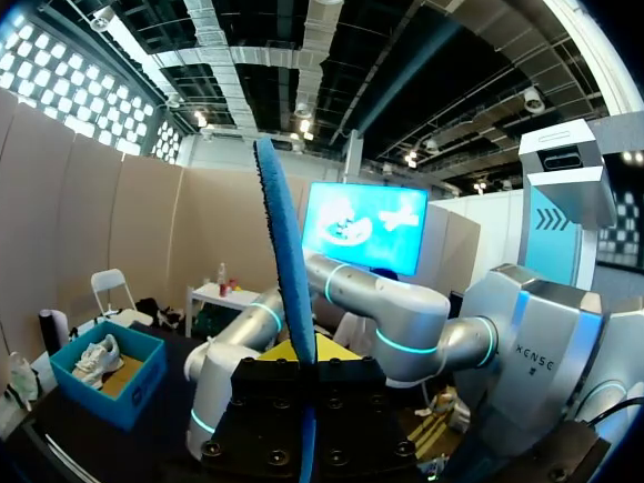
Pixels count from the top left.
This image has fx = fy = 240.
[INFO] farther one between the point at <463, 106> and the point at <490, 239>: The point at <463, 106>.
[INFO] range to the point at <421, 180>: 7.65 m.
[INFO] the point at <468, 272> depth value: 2.56 m.
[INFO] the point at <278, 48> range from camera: 2.88 m.
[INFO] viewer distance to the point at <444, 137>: 4.93 m.
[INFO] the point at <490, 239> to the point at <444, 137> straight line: 3.69 m.
